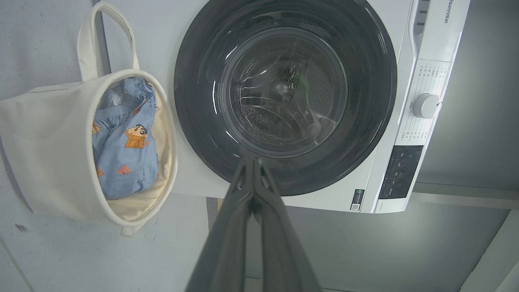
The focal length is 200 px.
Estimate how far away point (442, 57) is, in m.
0.428
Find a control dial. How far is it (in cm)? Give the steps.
Position in the image: (425, 105)
Edges: (412, 102), (437, 108)
Apparent size = √((437 - 412)² + (108 - 102)²) = 26 px
Actual size ≈ 6.0 cm
Distance = focal length · actual size / apparent size = 200 · 6.0 / 26 = 46.2 cm
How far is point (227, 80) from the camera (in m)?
0.521
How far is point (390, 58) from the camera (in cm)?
41.6
